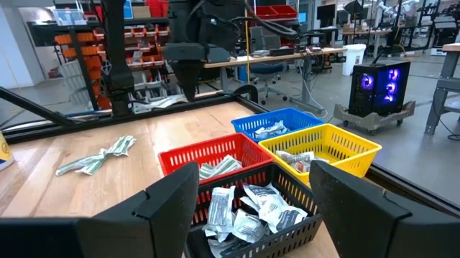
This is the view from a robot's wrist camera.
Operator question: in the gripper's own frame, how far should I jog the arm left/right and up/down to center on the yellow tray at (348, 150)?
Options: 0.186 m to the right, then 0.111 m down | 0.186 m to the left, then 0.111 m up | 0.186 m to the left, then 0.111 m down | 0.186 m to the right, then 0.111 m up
0.186 m to the right, then 0.111 m down
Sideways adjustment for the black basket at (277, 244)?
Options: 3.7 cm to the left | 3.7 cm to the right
3.7 cm to the right
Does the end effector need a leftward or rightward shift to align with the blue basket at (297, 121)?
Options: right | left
right
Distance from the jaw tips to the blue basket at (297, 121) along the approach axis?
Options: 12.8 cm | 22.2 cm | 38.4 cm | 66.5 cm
38.4 cm
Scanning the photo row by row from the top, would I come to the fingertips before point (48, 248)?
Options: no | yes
yes
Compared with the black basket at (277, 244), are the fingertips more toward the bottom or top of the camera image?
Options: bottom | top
top
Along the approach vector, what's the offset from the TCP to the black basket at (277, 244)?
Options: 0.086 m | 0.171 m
0.086 m
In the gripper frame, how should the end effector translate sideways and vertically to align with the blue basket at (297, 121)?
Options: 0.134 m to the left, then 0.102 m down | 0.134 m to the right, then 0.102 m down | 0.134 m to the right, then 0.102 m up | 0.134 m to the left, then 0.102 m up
0.134 m to the right, then 0.102 m down
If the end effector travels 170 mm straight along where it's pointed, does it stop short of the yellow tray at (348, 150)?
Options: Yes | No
Yes
